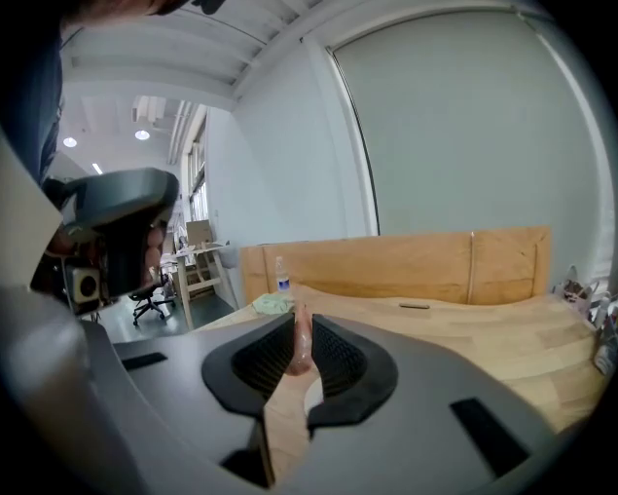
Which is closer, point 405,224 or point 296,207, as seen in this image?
point 405,224

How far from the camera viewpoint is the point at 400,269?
573 millimetres

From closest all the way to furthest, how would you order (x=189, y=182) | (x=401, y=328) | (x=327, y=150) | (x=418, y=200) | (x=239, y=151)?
1. (x=401, y=328)
2. (x=418, y=200)
3. (x=327, y=150)
4. (x=239, y=151)
5. (x=189, y=182)

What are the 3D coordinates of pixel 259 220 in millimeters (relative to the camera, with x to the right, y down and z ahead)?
(-438, -236, 1247)

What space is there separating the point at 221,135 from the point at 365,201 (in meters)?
2.202

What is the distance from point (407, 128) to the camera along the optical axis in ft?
1.918

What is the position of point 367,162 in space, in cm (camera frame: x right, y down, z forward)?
(33.4, -48.3, 73.5)

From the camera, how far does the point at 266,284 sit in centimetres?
119.6

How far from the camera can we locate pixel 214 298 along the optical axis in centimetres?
197.0

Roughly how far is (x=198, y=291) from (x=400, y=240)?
2.753 m

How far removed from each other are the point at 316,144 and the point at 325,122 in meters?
0.146

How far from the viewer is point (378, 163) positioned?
0.728 m

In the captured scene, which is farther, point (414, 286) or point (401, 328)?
point (414, 286)

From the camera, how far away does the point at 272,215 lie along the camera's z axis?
3.674ft

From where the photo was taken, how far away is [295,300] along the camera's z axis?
0.728 metres

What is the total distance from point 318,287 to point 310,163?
761 mm

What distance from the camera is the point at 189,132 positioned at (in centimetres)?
334.1
